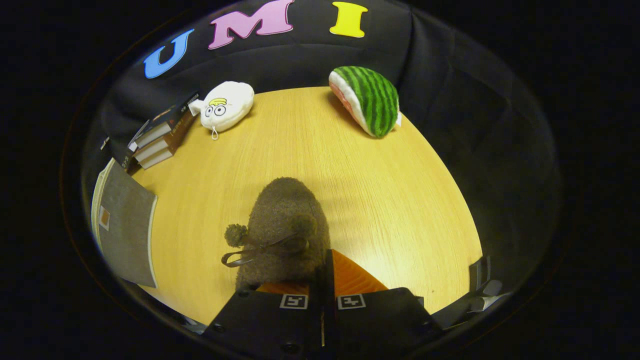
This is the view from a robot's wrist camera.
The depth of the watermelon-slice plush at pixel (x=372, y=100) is 287 millimeters.
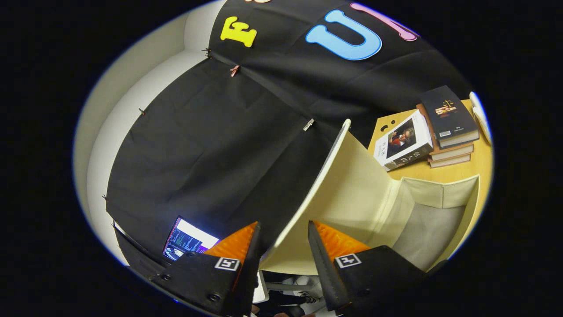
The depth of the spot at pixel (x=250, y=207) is 820 millimeters.
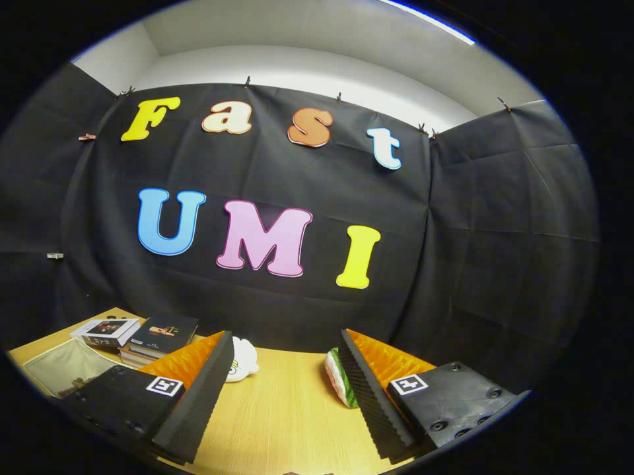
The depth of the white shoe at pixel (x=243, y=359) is 493 millimeters.
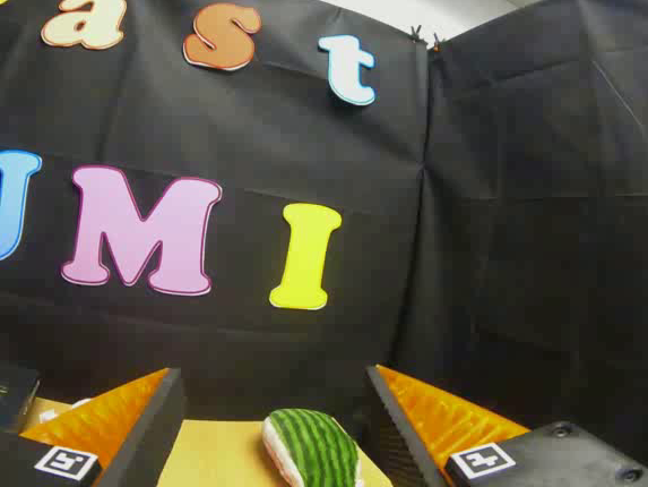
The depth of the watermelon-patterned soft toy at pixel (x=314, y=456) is 485 millimeters.
